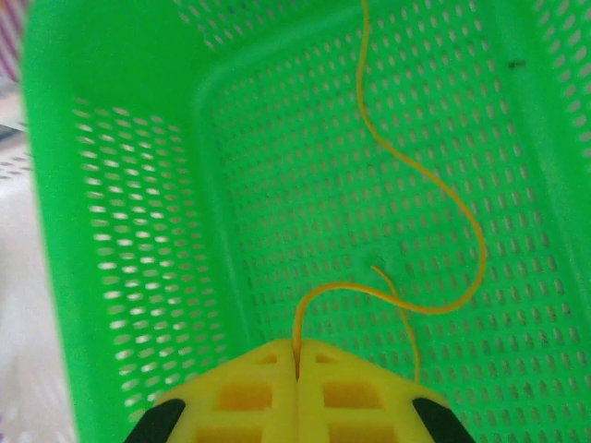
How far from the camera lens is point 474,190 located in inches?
7.36

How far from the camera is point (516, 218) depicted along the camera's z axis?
18.0 cm

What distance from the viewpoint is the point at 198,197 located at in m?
0.235

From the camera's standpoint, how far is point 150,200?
206mm

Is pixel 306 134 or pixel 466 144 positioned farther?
pixel 306 134

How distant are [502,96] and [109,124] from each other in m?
0.207

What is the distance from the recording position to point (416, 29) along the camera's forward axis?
0.646 feet

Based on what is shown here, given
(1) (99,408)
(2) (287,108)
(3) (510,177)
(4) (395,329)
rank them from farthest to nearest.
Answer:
1. (2) (287,108)
2. (4) (395,329)
3. (3) (510,177)
4. (1) (99,408)

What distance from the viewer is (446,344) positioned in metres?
0.192

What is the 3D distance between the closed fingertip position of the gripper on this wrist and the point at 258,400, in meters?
0.022

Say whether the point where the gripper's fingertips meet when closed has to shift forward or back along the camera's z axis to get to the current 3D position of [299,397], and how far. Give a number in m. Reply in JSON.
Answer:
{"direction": "back", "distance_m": 0.028}

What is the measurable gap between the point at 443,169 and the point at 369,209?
44 mm

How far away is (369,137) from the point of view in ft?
0.677

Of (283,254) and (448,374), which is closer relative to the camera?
(448,374)

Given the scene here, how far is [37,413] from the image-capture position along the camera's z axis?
307 millimetres

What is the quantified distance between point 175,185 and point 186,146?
30 mm

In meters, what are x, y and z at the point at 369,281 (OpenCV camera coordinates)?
(0.045, 0.034, 0.206)

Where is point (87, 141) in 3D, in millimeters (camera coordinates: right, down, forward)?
(-103, -41, 183)

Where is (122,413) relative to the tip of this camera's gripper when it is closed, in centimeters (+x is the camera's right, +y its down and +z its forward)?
(-7.9, 5.3, 7.2)

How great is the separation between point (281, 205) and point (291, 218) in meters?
0.010

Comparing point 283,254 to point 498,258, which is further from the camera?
point 283,254

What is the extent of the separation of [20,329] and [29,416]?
74 mm

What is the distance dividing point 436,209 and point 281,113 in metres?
0.108

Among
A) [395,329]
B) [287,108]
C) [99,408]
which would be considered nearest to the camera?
[99,408]

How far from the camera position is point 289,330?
8.80 inches

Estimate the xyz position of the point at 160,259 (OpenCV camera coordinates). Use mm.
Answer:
(-73, 21, 202)

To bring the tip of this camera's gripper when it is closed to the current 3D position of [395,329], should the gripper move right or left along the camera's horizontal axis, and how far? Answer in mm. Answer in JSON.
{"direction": "right", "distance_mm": 57}
